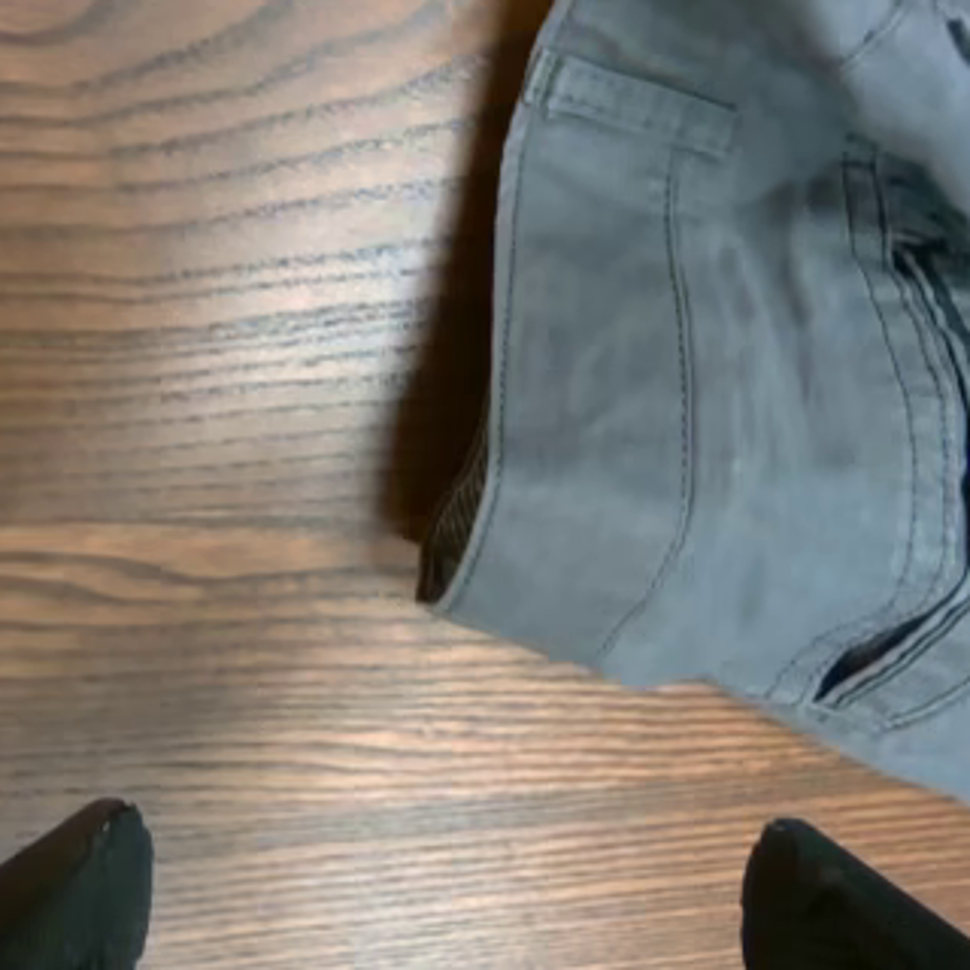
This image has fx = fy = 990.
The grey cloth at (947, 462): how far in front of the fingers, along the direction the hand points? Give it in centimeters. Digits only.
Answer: 13.4
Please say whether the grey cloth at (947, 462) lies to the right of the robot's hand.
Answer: Yes
